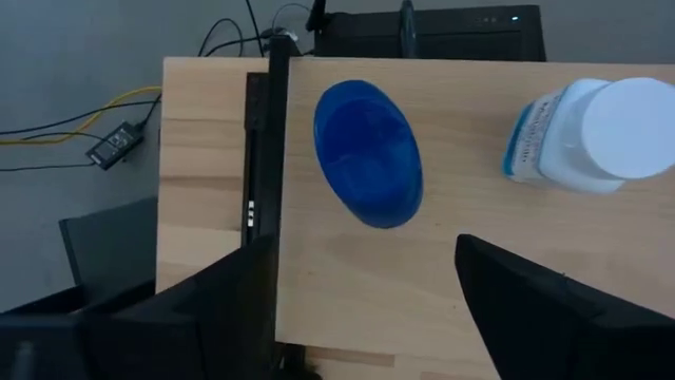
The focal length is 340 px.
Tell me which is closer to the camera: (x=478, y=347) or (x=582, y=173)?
(x=582, y=173)

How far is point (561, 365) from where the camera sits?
0.213 feet

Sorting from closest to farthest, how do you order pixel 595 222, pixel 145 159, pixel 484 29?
pixel 595 222 → pixel 484 29 → pixel 145 159

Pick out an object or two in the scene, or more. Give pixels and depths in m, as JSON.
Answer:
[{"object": "bottle", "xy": [591, 132], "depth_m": 0.131}]

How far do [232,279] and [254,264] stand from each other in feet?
0.036

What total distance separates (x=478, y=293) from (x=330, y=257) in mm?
146

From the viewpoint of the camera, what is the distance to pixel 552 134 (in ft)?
0.504

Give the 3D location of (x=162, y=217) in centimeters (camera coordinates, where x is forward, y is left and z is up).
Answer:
(40.4, 21.0, -2.9)

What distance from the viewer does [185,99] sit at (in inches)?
15.42

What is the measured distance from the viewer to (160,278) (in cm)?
41.1

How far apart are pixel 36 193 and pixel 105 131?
0.372m

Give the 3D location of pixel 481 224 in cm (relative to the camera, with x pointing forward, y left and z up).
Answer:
(21.8, -9.1, -2.0)

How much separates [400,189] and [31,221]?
1.686 m

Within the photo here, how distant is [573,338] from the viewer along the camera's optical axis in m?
0.062

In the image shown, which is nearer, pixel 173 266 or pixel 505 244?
pixel 505 244

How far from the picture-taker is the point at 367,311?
230mm

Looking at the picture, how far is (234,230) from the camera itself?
1.289 ft

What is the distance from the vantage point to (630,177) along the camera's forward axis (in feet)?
0.426
